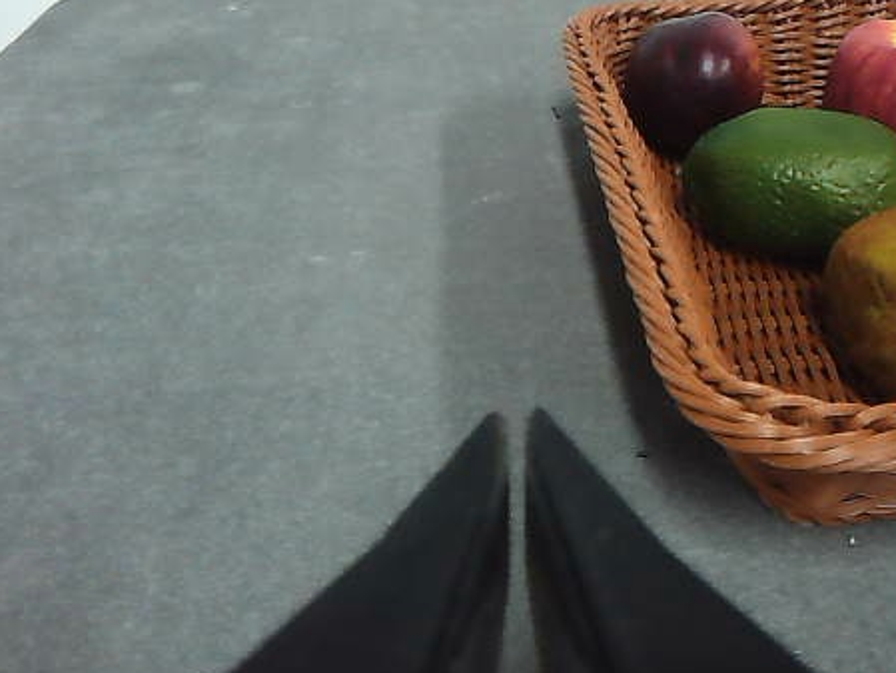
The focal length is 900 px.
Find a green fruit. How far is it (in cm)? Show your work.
Pixel: (779, 178)
Edges: (804, 108), (804, 258)
Size in the image = 258 - 108 = 150 px
True size ≈ 5.5 cm
Distance = focal length · true size / size in the image = 900 · 5.5 / 150 = 33.0 cm
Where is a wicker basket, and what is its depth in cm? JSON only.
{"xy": [883, 454], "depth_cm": 20.3}
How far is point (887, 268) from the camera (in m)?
0.270
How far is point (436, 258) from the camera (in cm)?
36.6
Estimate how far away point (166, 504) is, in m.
0.265
